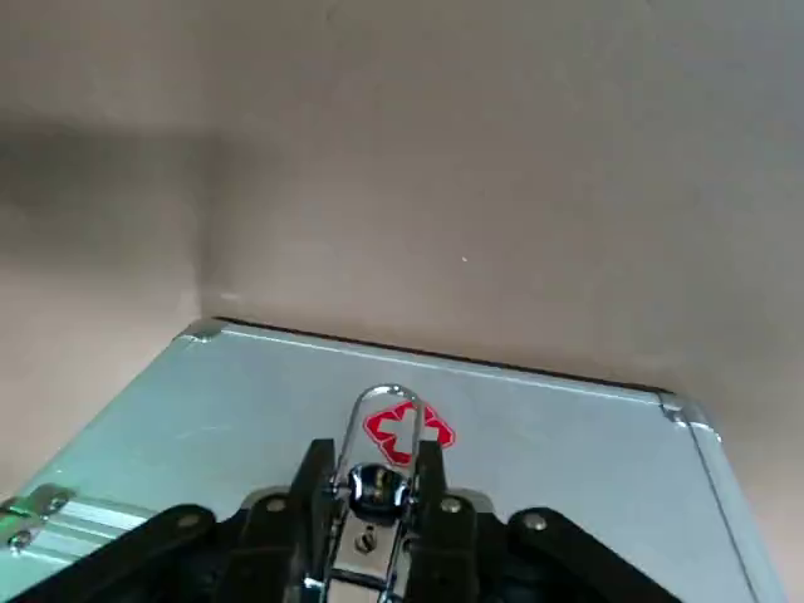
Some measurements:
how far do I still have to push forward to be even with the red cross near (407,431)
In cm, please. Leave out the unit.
2.8

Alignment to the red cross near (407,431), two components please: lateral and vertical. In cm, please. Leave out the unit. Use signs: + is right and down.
[+0.9, -0.1]

